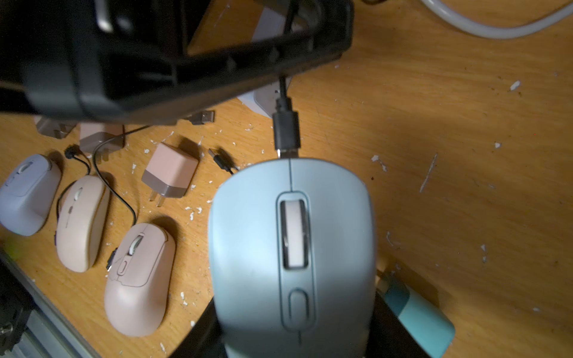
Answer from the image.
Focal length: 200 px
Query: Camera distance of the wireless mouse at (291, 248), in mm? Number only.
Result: 62
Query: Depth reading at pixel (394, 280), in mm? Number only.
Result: 150
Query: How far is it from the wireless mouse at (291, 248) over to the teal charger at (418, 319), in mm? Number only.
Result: 123
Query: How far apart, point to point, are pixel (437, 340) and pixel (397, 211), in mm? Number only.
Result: 80
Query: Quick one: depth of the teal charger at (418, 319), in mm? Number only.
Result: 128
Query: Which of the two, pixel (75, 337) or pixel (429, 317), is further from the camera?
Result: pixel (75, 337)
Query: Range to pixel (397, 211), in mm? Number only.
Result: 165
